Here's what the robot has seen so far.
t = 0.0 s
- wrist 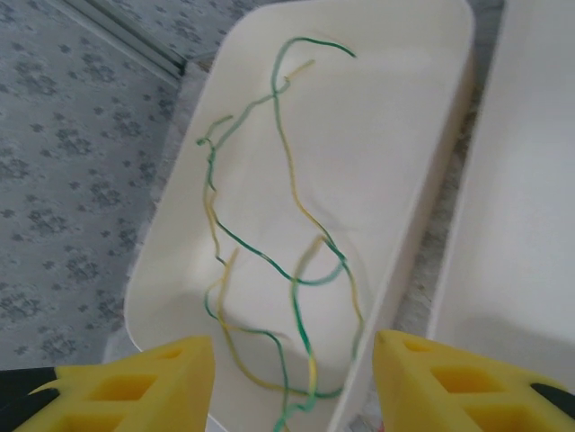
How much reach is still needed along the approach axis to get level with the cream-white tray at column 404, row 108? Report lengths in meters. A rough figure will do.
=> The cream-white tray at column 404, row 108 is 0.26 metres ahead.
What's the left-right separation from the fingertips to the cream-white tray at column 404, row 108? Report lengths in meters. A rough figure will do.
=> It comes to 0.11 metres right.
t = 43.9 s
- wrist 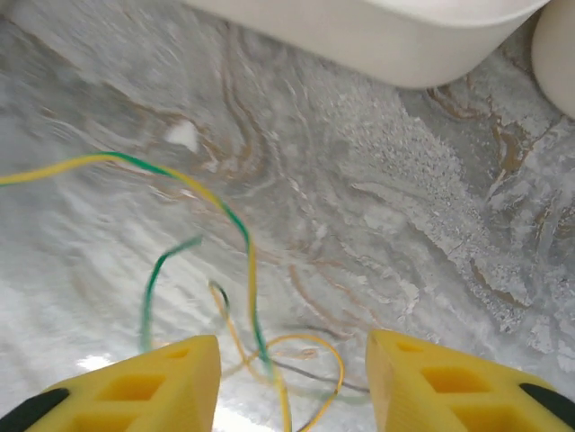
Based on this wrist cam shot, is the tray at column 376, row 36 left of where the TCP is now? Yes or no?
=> no
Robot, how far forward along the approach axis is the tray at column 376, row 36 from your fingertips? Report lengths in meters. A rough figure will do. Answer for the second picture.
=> That'd be 0.12 metres.
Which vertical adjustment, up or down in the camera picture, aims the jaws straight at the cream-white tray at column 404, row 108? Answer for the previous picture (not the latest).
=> Go up.
